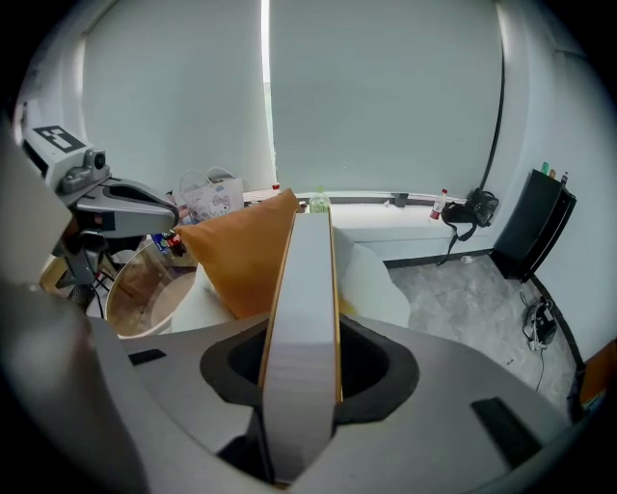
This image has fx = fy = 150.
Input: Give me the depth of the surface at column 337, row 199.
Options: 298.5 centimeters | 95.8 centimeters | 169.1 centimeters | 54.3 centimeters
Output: 95.8 centimeters
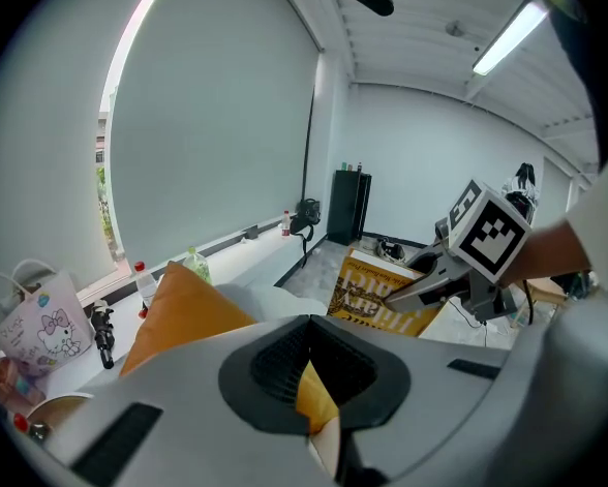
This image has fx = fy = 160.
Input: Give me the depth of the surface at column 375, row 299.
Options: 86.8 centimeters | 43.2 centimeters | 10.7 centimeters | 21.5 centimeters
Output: 21.5 centimeters
